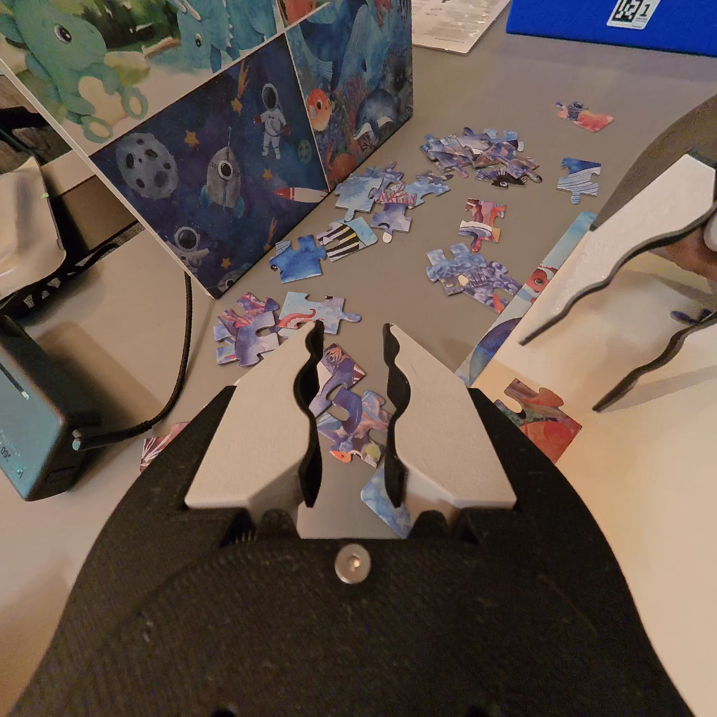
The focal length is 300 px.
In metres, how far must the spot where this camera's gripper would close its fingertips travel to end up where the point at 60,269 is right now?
0.293

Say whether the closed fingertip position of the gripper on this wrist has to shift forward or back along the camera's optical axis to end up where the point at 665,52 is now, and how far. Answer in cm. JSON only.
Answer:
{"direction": "forward", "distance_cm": 21.1}

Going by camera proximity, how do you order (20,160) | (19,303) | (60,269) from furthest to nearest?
(20,160) → (60,269) → (19,303)

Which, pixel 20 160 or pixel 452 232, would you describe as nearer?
pixel 452 232

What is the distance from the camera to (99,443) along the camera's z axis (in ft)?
0.558

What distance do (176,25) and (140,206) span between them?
0.302 feet

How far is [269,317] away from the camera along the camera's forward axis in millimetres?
232

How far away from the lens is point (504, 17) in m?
0.420

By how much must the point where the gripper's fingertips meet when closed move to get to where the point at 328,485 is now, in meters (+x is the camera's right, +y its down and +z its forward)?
(-0.018, 0.091, 0.029)

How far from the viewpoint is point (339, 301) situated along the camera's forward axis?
236 mm

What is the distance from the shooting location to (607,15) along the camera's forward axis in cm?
35.5

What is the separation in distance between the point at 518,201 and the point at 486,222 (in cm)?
4.1

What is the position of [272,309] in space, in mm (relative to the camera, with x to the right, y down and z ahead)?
(-68, -39, 237)

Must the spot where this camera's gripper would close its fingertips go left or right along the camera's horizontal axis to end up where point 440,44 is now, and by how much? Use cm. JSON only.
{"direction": "right", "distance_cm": 10.7}

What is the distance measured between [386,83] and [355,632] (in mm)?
386

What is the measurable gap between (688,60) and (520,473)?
1.917 feet

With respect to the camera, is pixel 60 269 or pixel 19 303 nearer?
pixel 19 303

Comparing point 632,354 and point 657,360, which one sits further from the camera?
point 632,354

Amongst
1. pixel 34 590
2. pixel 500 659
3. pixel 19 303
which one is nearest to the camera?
pixel 500 659

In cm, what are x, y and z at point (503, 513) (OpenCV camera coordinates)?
(3.0, 3.2, 6.2)

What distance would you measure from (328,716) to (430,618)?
0.017 m

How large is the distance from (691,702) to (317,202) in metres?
0.384

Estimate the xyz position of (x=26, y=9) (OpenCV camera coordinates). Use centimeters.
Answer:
(-13.2, -13.8, 11.9)

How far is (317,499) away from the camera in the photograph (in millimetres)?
179

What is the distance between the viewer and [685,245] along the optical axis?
16.5cm

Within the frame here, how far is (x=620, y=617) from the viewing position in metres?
0.048

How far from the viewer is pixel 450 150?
30.4cm
